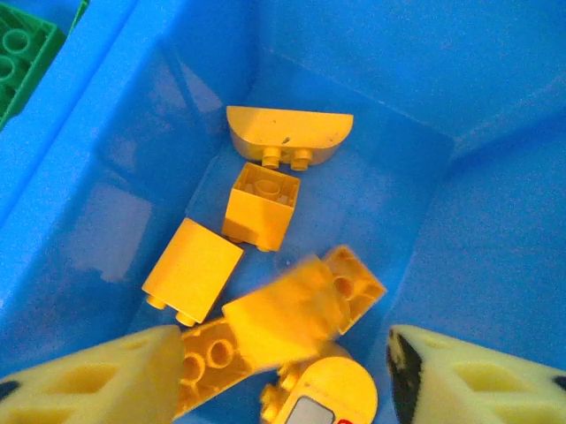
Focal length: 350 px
(1) Tell me how far into the scene the spot at <447, 214> sits, measured from the camera. Tell me briefly.
Solution: Close to 18.3 cm.
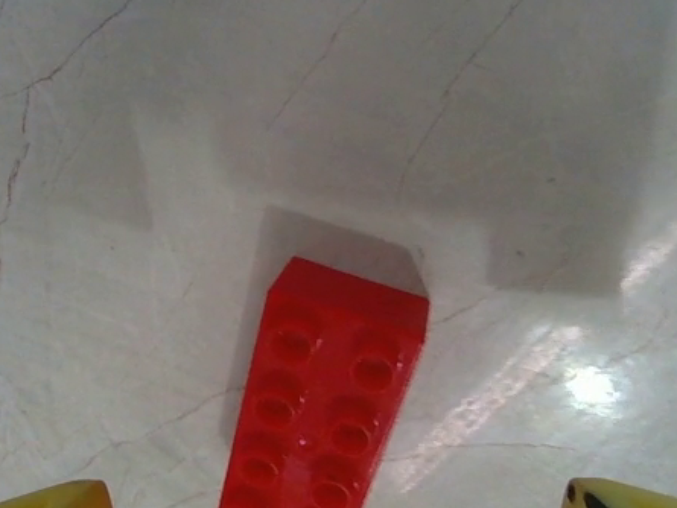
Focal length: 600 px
(2) Tell me how far into the scene the spot at <321, 482> sits, measured from the camera. Tell me briefly.
Solution: Close to 12.5 cm.
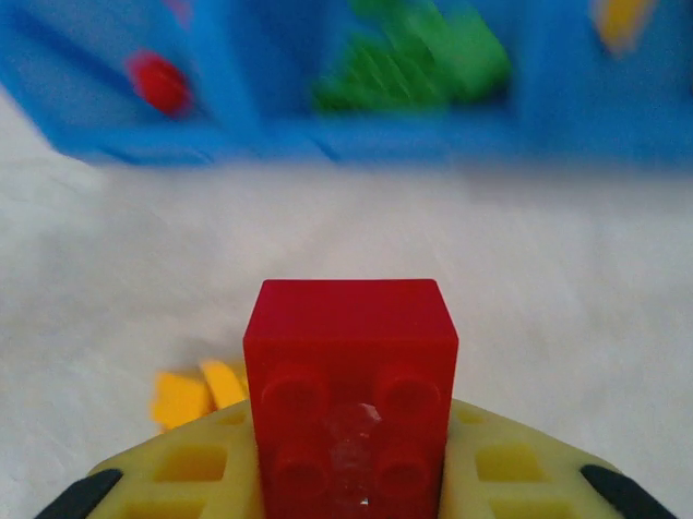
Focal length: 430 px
(3) Tell me how far into the scene the red lego at <349, 358> sits, measured from the camera. Tell me briefly.
Solution: Close to 6.3 cm.
